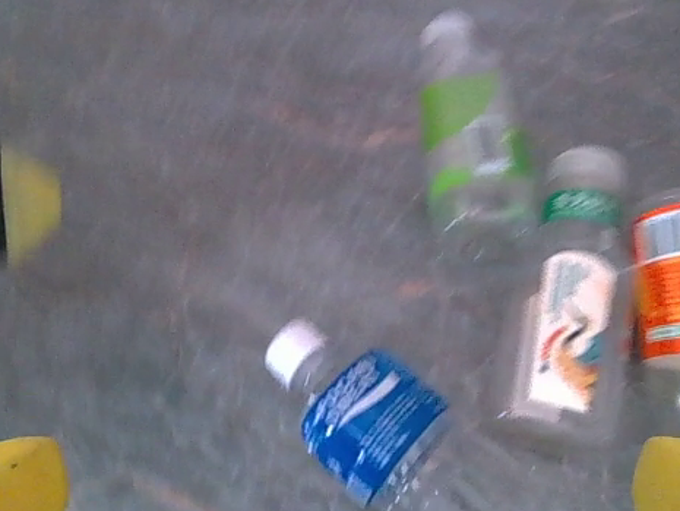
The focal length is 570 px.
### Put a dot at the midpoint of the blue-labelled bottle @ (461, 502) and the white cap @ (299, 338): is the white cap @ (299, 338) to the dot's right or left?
Left.

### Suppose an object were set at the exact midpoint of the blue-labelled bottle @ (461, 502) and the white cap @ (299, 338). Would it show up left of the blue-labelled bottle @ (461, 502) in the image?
Yes.

